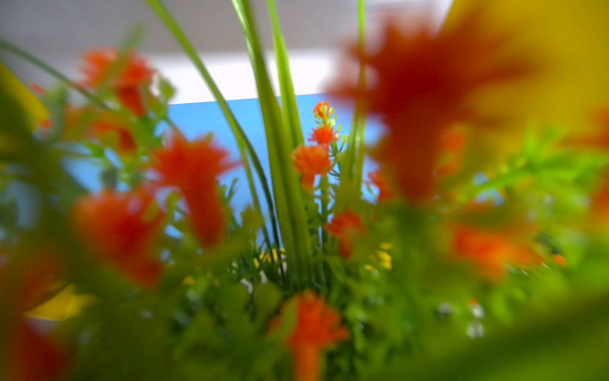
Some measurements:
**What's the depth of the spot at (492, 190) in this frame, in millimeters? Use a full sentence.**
The range from the camera to the spot at (492, 190) is 65mm.

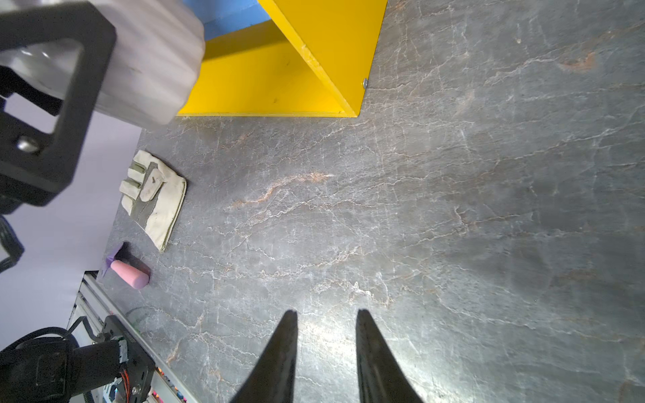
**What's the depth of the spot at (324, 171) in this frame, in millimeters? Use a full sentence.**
The range from the camera to the spot at (324, 171) is 267mm.

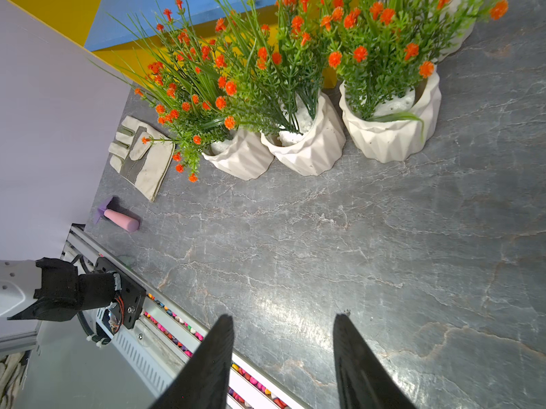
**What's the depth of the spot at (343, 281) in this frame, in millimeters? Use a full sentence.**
The range from the camera to the spot at (343, 281) is 267mm.

